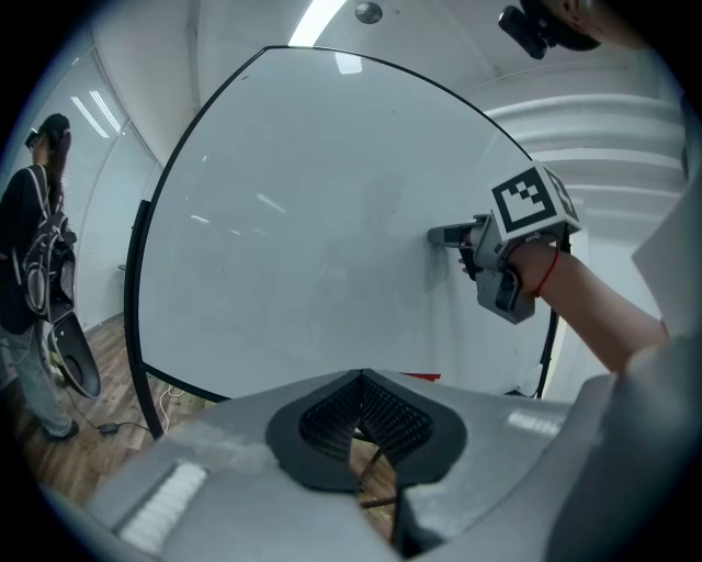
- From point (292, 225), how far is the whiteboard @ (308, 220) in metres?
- 0.026 m
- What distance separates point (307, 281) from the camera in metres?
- 0.238 m
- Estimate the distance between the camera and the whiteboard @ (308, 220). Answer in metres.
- 0.236 m
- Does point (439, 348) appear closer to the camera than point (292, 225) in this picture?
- no
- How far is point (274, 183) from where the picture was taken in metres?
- 0.223 m
